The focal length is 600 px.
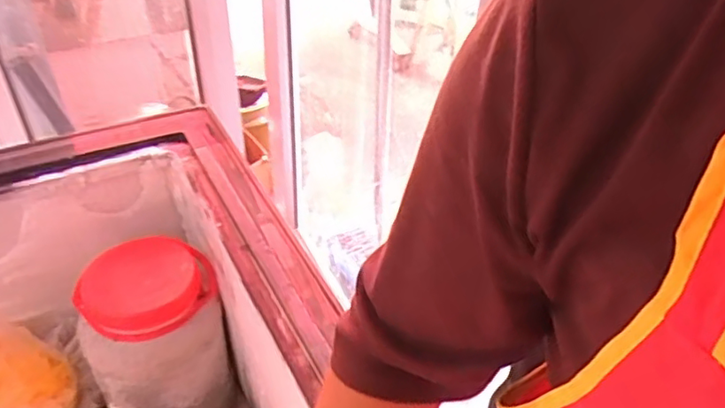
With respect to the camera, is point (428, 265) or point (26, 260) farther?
point (26, 260)

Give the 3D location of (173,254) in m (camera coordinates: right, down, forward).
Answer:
(-0.247, 0.066, 0.798)

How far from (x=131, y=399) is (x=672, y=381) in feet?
2.366

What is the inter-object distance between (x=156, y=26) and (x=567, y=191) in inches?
64.66

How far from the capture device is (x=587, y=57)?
0.634 feet

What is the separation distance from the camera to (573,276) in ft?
0.706

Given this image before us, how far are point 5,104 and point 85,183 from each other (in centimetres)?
32.1

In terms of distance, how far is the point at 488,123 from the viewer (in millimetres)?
234

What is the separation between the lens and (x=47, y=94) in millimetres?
1063

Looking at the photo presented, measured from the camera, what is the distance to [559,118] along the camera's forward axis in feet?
0.655

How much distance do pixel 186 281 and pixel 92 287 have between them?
106 mm

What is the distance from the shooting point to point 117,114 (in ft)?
6.222

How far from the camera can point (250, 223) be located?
702 mm

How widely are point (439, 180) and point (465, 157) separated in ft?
0.095

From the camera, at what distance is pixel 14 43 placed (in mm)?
1026

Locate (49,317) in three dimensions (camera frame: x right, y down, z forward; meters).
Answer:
(-0.450, 0.163, 0.878)

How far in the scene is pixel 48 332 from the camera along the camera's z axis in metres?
0.891

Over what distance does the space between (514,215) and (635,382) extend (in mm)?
73

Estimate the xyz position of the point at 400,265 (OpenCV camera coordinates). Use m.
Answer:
(0.020, 0.033, 0.321)

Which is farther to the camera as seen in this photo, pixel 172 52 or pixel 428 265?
pixel 172 52

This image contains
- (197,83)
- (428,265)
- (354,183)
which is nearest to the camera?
(428,265)

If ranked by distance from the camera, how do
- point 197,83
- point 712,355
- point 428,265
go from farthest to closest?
point 197,83, point 428,265, point 712,355

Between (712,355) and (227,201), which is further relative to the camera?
(227,201)
